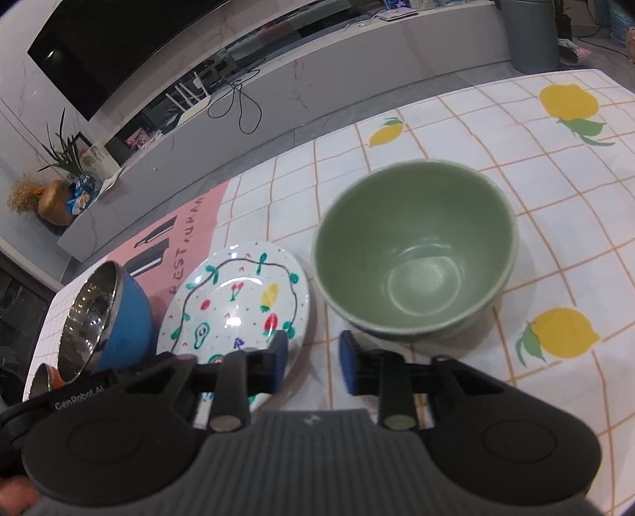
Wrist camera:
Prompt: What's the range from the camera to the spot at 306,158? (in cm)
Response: That's 29.9 cm.

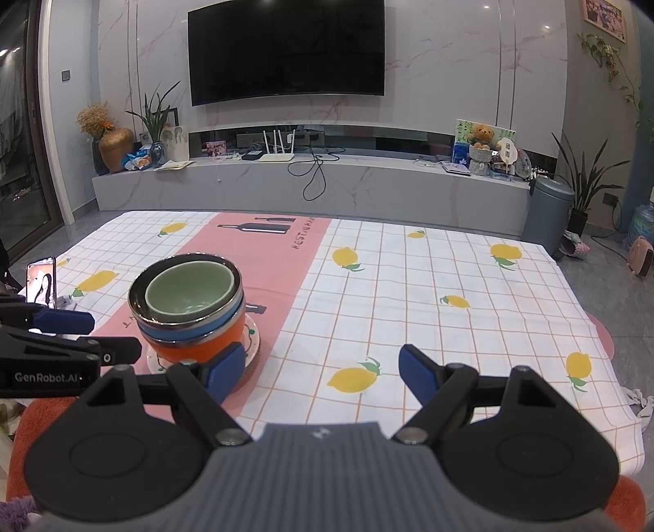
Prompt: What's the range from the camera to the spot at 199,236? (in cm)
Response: That's 65.9 cm.

